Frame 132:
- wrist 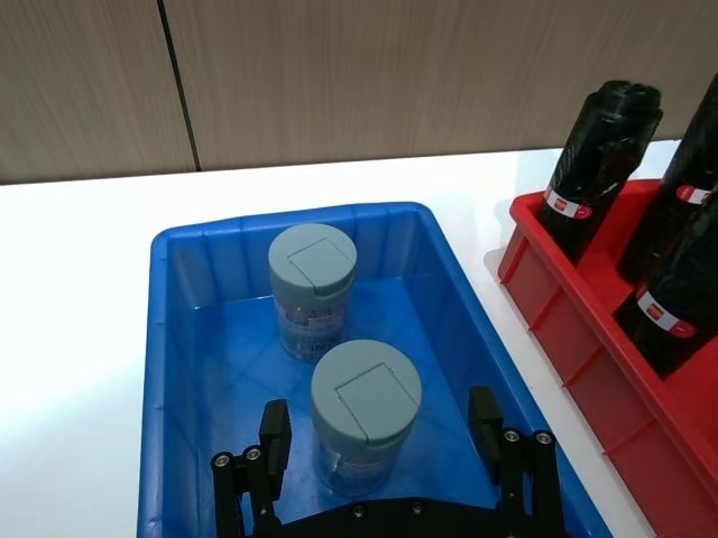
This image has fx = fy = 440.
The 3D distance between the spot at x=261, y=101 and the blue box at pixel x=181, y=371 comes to 10.0 inches.
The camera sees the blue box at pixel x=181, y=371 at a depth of 9.2 inches.
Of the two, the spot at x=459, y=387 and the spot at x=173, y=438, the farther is the spot at x=459, y=387.
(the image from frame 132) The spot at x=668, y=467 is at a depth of 8.7 inches.
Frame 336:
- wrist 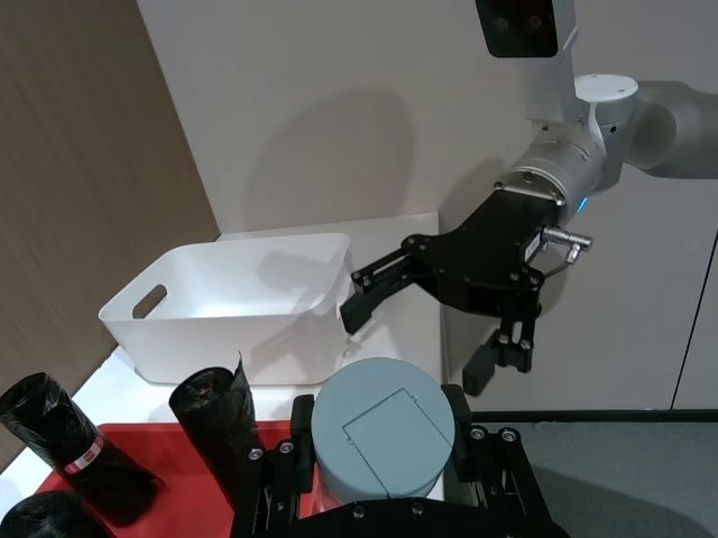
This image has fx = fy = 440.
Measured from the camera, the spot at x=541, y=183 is 11.7 inches away.
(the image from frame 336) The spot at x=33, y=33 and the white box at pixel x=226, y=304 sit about 17.7 inches from each other.
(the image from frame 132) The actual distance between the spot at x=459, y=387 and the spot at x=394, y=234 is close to 4.4 inches.
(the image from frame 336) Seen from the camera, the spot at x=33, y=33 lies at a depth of 22.7 inches.
